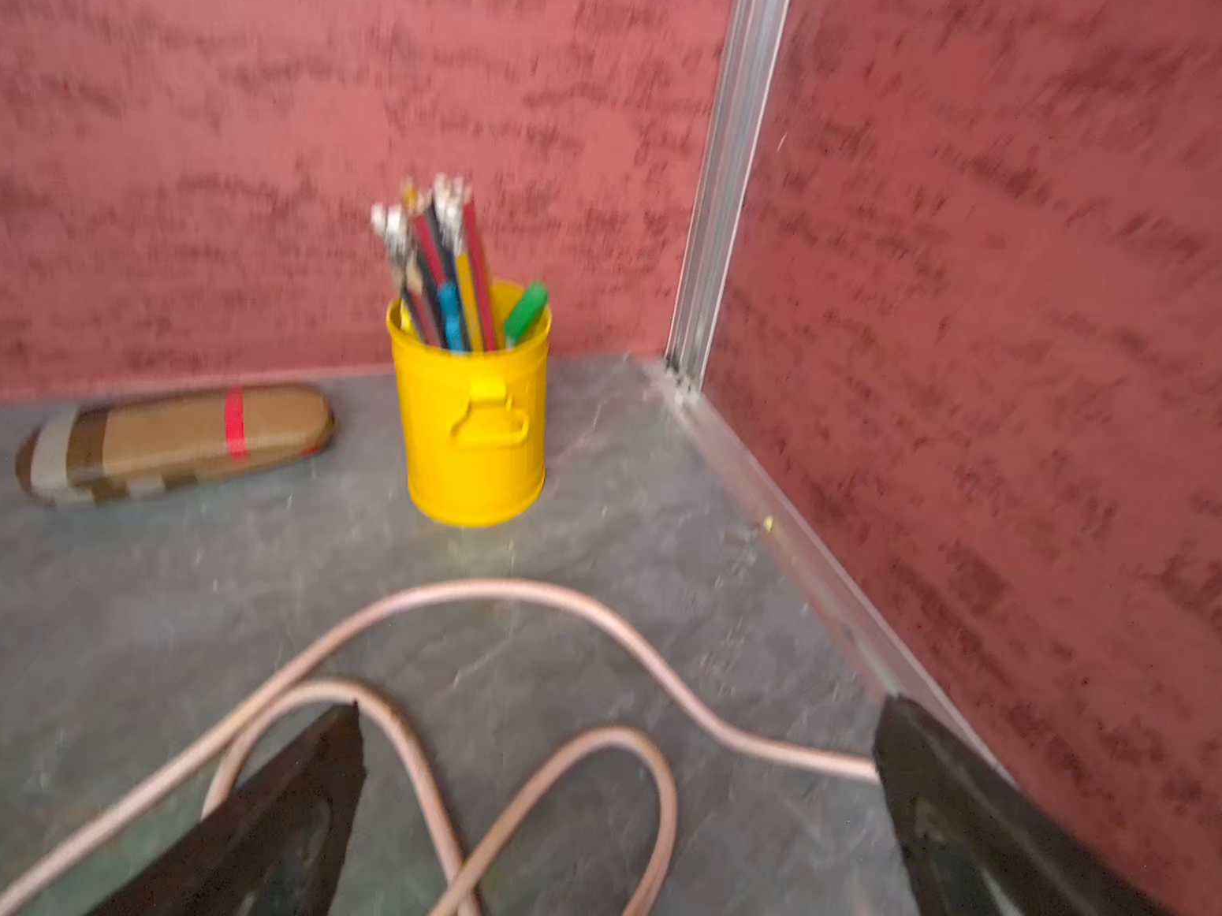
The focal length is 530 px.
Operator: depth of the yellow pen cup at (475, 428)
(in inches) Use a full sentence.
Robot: The yellow pen cup at (475, 428) has a depth from the camera of 11.7 inches.
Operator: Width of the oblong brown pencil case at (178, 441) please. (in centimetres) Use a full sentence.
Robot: In reality, the oblong brown pencil case at (178, 441) is 5.7 centimetres wide.
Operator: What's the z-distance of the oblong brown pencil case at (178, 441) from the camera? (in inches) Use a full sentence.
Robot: The distance from the camera to the oblong brown pencil case at (178, 441) is 12.6 inches.
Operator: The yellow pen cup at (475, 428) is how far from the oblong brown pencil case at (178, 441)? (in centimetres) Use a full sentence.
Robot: Going straight from the oblong brown pencil case at (178, 441) to the yellow pen cup at (475, 428) covers 18.7 centimetres.
